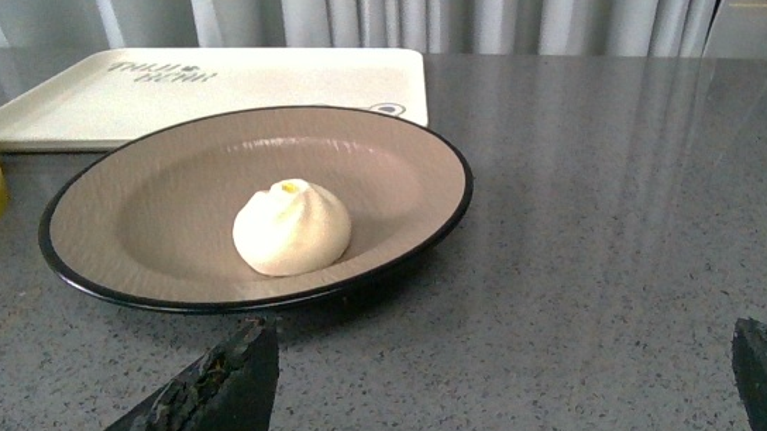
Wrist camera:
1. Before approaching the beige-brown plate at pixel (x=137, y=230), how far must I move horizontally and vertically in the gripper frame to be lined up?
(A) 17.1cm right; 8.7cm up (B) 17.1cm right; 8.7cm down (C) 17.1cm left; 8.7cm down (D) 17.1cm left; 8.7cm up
(C) 17.1cm left; 8.7cm down
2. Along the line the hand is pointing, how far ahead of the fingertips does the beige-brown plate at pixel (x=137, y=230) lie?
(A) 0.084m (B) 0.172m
(B) 0.172m
